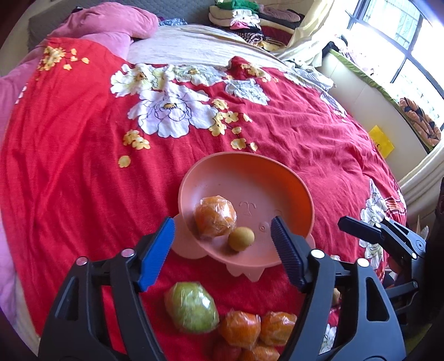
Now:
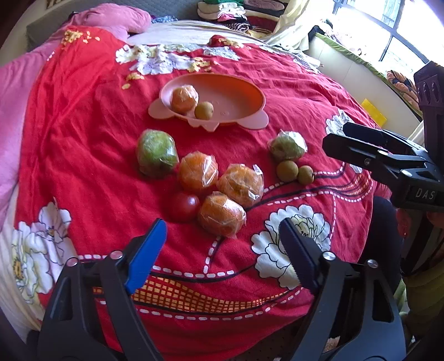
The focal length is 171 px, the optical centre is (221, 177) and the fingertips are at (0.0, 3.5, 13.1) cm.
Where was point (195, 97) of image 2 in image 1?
[234, 222]
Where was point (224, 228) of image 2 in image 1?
out of view
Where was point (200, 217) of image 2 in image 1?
out of view
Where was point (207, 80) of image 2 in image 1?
[241, 163]
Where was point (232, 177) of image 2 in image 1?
[274, 335]
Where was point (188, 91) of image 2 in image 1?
[224, 213]
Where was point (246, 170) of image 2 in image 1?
[287, 325]
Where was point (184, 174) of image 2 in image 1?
[230, 341]
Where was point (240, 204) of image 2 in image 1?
[276, 349]
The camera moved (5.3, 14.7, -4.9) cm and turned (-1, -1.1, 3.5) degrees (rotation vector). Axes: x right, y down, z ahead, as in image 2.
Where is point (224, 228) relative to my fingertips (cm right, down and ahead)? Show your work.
In image 1: out of view, so can't triangulate
Depth ≈ 13.4 cm
Right of the camera = (x − centre x) × depth / focal length = (224 − 221) × 13.4 / 171 = 0.2 cm
Down from the camera = (y − centre y) × depth / focal length = (228 − 177) × 13.4 / 171 = 4.0 cm
From the fingertips = (right, down, depth) − fingertips = (0.2, 4.0, 13.4) − (0.0, 3.5, 13.1) = (0.2, 0.5, 0.3) cm
Between the fingers? yes
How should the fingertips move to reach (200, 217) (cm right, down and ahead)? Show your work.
In image 1: out of view, so can't triangulate
Depth ≈ 14.1 cm
Right of the camera = (x − centre x) × depth / focal length = (200 − 221) × 14.1 / 171 = -1.7 cm
Down from the camera = (y − centre y) × depth / focal length = (217 − 177) × 14.1 / 171 = 3.3 cm
From the fingertips = (right, down, depth) − fingertips = (-1.7, 3.3, 14.1) − (0.0, 3.5, 13.1) = (-1.7, -0.2, 1.0) cm
Between the fingers? maybe
